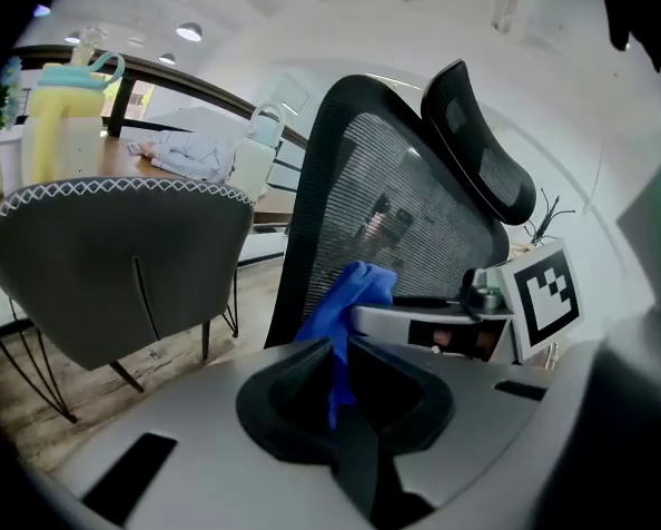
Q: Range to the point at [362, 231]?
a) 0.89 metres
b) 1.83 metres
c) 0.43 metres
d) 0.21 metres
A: d) 0.21 metres
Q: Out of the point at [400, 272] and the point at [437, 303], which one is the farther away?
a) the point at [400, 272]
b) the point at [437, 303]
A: a) the point at [400, 272]
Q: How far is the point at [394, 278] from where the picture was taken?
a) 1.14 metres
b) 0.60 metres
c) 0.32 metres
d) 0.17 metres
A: d) 0.17 metres
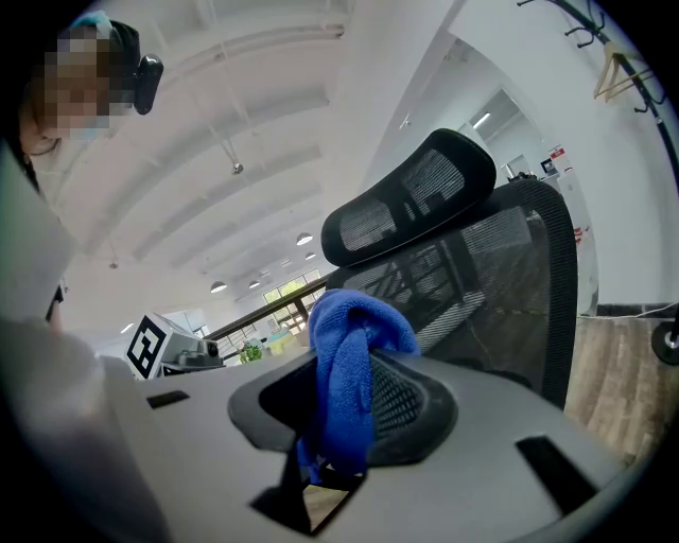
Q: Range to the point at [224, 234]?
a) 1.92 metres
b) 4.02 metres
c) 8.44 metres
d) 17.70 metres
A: b) 4.02 metres
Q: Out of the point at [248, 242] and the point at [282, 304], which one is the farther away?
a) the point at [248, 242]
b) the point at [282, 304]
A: a) the point at [248, 242]
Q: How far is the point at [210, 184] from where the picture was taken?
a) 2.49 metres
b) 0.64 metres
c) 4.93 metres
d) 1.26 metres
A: a) 2.49 metres
